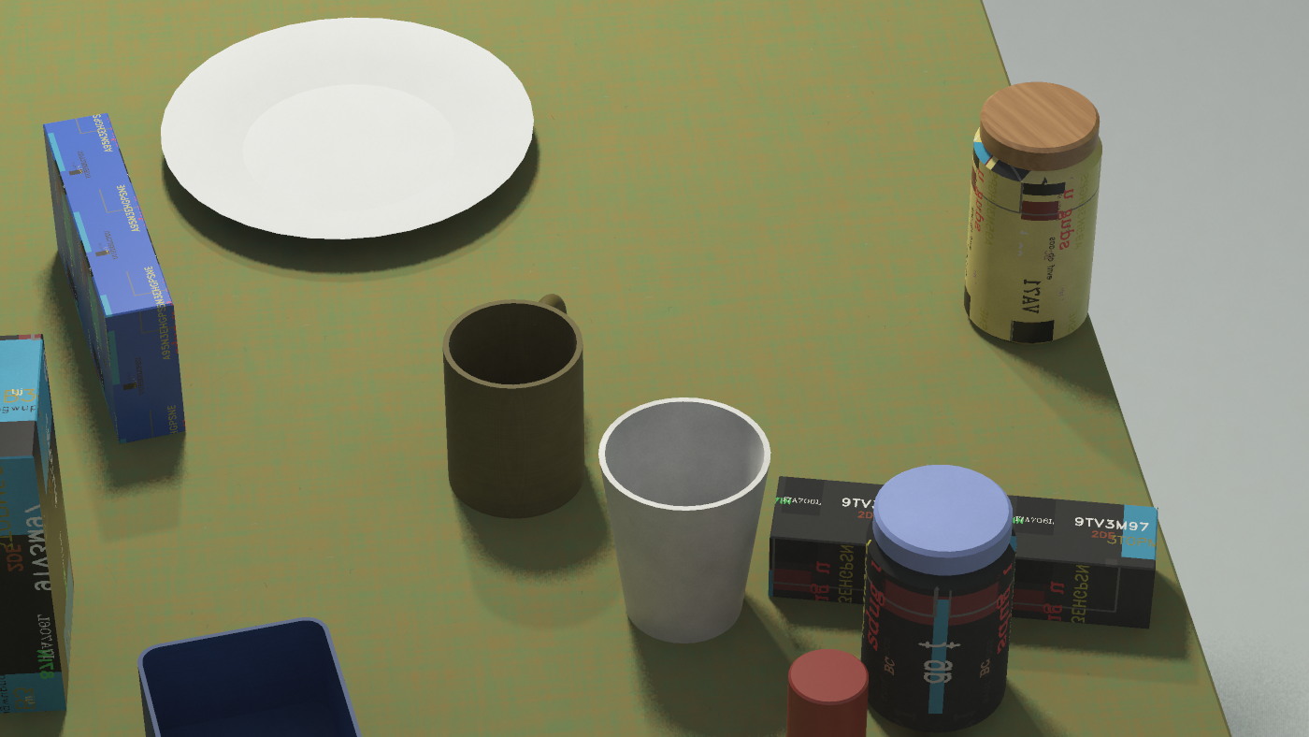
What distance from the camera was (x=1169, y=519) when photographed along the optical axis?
10.450 ft

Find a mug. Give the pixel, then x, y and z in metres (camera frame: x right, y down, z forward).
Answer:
(514, 407), at (-0.069, 0.019, 2.014)

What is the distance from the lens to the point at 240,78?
2.331 m

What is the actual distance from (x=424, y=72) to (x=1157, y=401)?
1113 mm

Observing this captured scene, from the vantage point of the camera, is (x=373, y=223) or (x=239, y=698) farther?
(x=373, y=223)

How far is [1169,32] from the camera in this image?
3.692m

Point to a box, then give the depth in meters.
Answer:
(115, 279), 2.073 meters

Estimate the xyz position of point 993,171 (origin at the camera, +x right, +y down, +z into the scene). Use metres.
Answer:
(0.175, -0.101, 2.100)

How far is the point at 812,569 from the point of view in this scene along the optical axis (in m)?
2.000

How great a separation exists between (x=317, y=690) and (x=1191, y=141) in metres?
1.769

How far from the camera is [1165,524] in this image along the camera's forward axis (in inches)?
125.23

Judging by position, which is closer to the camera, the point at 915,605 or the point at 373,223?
the point at 915,605

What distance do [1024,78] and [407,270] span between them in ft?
4.952

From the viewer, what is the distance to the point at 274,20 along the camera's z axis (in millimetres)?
2398

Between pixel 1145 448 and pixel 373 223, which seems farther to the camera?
pixel 1145 448

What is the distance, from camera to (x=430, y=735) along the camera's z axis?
194.2 cm

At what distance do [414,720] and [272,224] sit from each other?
0.376m

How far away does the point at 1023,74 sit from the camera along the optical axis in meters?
3.642

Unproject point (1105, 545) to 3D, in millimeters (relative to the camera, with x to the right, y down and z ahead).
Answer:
(220, 86, 1986)
